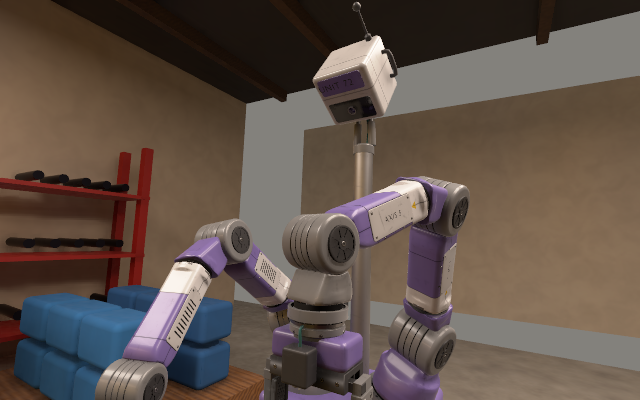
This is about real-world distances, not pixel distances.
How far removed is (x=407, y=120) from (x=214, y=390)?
6.388 meters

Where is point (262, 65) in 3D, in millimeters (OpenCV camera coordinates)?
(-916, -2144, 5169)

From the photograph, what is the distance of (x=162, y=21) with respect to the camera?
389.4cm

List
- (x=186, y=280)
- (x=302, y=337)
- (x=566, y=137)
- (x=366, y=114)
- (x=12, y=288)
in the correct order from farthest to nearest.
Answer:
(x=566, y=137)
(x=12, y=288)
(x=366, y=114)
(x=186, y=280)
(x=302, y=337)

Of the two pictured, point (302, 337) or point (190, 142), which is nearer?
point (302, 337)

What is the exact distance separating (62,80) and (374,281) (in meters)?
6.344

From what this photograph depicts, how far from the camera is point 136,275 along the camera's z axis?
3903 mm

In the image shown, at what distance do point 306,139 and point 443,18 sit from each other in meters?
5.066

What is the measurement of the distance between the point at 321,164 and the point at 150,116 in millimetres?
4277

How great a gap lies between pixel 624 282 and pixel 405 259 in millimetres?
3495

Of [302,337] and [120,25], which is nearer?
[302,337]

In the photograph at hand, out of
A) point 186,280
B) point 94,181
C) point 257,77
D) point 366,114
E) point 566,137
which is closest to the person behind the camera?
point 186,280

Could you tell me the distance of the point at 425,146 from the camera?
6.992 m

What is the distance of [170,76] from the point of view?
5.210 meters

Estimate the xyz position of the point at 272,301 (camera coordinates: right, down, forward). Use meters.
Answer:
(-0.117, 0.250, 0.798)

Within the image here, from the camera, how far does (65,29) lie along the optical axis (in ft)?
13.064

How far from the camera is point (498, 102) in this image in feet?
20.896

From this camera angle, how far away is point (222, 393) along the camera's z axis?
2.487 m

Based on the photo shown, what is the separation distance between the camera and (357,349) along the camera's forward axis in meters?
0.351

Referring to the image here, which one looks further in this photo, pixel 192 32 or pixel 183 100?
pixel 183 100

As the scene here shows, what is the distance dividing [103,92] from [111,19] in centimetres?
92.4

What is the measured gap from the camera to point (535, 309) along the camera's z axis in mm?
5688

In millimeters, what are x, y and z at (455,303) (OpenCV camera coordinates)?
(2649, 2024, 6341)
